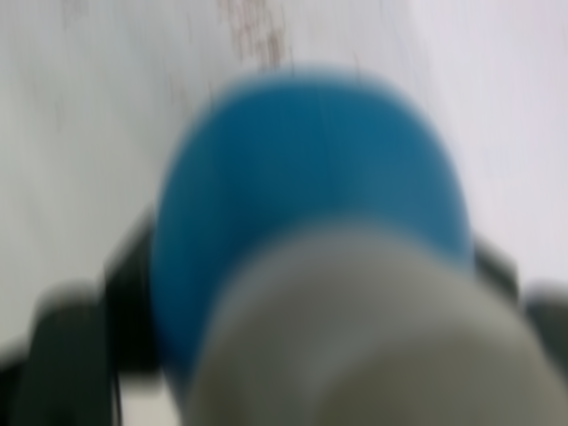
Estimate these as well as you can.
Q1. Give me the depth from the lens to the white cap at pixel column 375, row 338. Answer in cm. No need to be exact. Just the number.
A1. 6

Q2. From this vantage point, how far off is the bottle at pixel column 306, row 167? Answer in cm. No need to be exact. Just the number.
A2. 9

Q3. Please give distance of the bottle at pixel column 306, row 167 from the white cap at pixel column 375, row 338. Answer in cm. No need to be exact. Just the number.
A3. 4

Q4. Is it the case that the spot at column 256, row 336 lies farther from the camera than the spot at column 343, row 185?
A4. no

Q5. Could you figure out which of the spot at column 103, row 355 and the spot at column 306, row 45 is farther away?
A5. spot at column 306, row 45

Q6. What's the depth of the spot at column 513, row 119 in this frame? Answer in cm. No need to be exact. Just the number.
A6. 22

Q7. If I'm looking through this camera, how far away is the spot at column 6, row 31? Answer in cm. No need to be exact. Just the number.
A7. 19

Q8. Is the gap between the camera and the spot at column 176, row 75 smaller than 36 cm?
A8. yes

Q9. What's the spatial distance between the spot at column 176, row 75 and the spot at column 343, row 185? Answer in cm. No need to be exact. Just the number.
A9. 15

